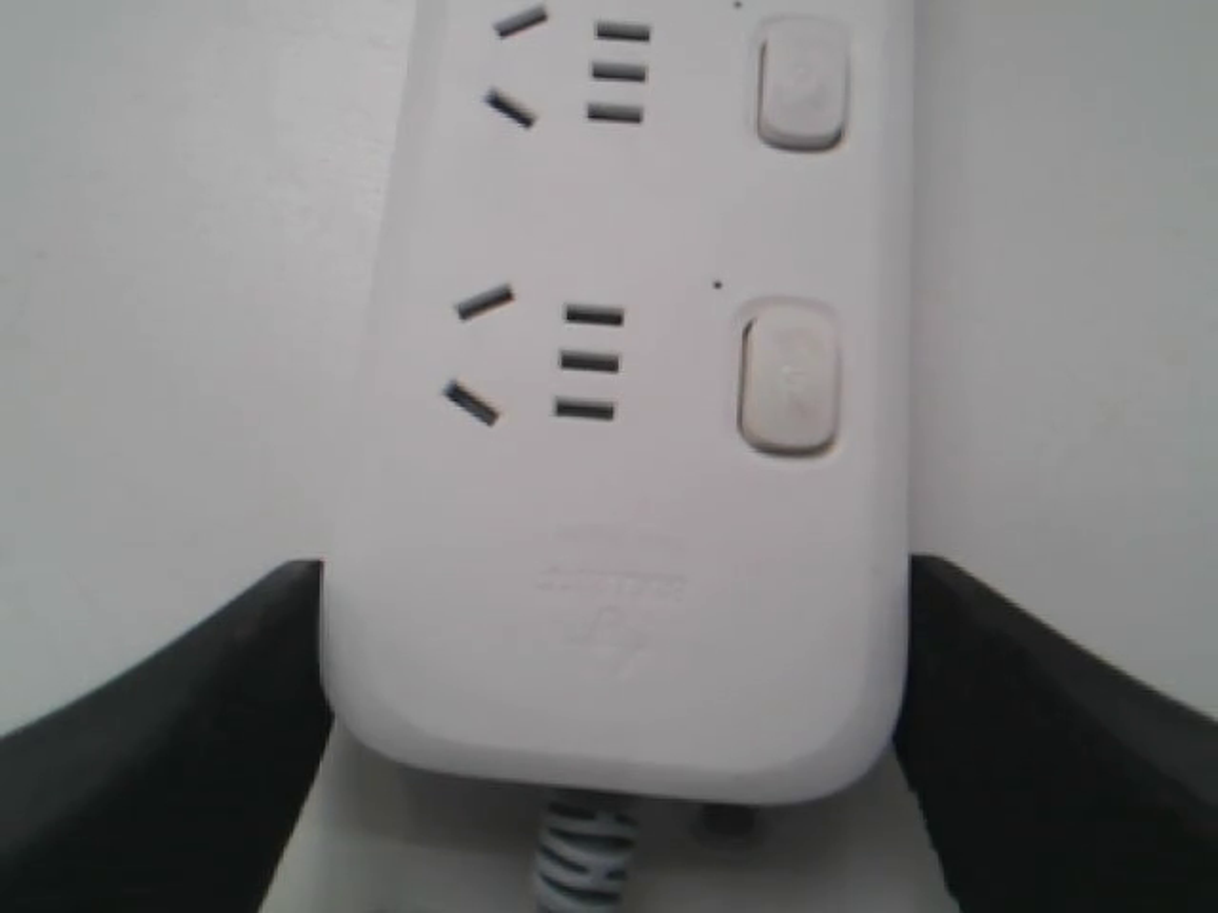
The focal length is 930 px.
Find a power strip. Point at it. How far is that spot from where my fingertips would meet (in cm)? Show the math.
Where the fingertips would meet: pixel (618, 663), depth ≈ 12.0 cm
Power strip: pixel (619, 560), depth ≈ 10.9 cm
Forward = object depth - fingertip depth = 10.9 - 12.0 = -1.1 cm
Right of the fingertips ≈ 0.0 cm
Down from the fingertips ≈ -1.5 cm
Distance = sqrt(forward^2 + right^2 + down^2) = sqrt((-1.1)^2 + 0.0^2 + (-1.5)^2) = 1.9 cm
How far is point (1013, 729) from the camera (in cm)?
7.8
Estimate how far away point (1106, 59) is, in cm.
16.3
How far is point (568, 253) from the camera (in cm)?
12.1
